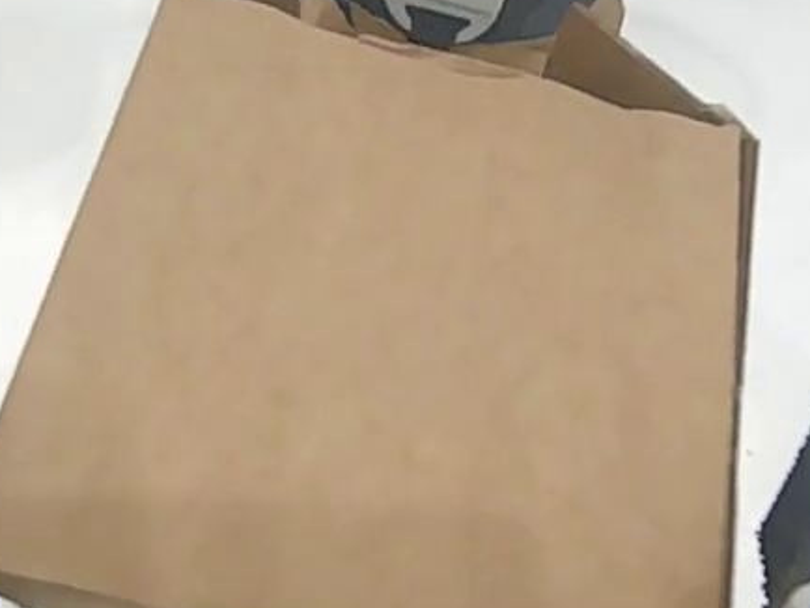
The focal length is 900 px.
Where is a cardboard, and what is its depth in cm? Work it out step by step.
Location: (383, 368)
Edges: (75, 221), (732, 473)
Apparent size = sqrt((732 - 75)^2 + (473 - 221)^2) = 704 px
Actual size ≈ 8.4 cm
Depth = focal length * actual size / apparent size = 900 * 8.4 / 704 = 10.7 cm
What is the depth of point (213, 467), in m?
0.095
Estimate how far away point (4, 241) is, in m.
0.193
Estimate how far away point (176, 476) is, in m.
0.095
